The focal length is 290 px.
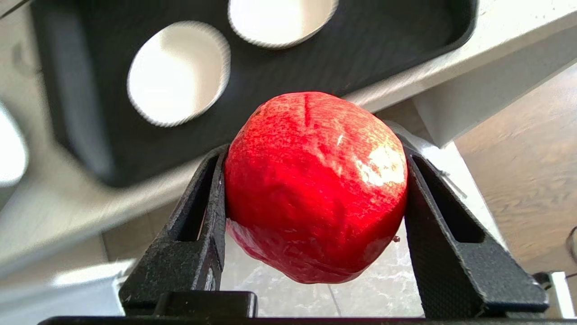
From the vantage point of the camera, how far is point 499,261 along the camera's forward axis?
2.64 inches

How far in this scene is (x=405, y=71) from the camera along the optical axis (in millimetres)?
277

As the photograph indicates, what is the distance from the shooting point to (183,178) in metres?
0.305

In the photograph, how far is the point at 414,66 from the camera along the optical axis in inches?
10.85

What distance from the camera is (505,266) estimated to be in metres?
0.066

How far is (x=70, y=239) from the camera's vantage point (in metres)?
0.318

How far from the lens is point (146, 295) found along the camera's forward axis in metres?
0.060
